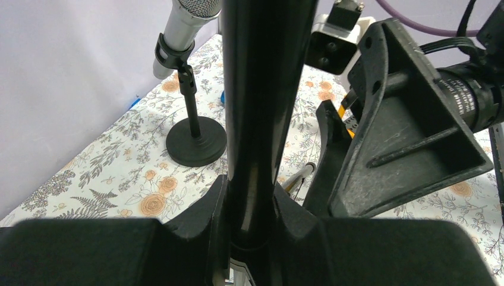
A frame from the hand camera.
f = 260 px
1. Is the robot's tool lined up with the silver microphone, allowing 2 inches of error?
no
2. For the next grasp on the round-based holder at 193,151, shift left or shift right?
left
3. Project the fingertip-to-round-based holder at 193,151 vector onto the approach axis: how long is it in inches?
7.9 inches
4. Robot self-check: advance 10 inches in gripper direction; still short of the silver microphone?
no
